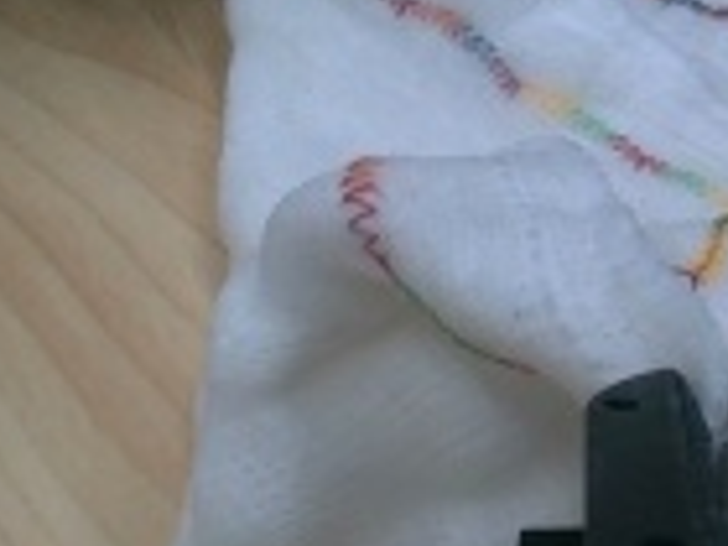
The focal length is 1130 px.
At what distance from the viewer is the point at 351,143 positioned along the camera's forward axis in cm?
21.7

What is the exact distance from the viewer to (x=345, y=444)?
136 mm

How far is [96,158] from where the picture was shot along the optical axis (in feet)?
0.774

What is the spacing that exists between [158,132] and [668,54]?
101mm

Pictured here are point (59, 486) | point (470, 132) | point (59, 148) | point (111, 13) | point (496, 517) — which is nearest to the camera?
point (496, 517)

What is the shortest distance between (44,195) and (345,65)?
0.199 feet

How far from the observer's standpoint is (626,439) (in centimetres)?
8.7

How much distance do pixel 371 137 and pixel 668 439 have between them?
5.45 inches

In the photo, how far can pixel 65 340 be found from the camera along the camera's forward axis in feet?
0.679

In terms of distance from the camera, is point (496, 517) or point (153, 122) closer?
point (496, 517)

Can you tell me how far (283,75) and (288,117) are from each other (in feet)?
0.036

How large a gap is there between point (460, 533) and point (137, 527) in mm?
70

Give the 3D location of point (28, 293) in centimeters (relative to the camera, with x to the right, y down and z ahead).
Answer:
(-5.6, 0.4, 21.5)

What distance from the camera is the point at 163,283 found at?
0.213 metres

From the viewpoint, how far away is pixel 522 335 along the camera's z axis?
4.63 inches

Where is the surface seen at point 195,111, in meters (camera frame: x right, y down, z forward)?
(-0.032, -0.031, 0.242)

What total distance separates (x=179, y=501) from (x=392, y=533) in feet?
0.191

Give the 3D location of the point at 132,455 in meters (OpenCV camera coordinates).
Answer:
(-0.036, 0.029, 0.190)

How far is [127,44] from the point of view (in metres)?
0.258

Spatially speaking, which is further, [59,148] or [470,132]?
[59,148]

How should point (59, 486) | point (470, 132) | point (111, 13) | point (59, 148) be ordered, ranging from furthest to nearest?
point (111, 13)
point (59, 148)
point (470, 132)
point (59, 486)

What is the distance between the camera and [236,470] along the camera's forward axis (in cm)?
14.0

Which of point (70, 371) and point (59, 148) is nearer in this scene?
point (70, 371)
